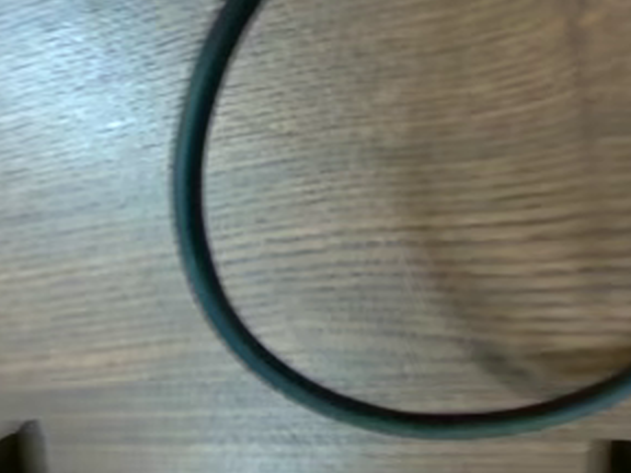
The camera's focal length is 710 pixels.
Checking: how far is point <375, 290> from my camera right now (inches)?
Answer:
6.8 inches
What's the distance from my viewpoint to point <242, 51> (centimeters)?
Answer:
16.5 centimeters
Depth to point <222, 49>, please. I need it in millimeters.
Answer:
166 millimeters
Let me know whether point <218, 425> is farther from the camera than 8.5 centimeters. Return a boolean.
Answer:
true
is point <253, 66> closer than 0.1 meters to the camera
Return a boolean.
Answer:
false
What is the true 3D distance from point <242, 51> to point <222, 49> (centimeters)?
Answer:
0.5 centimeters
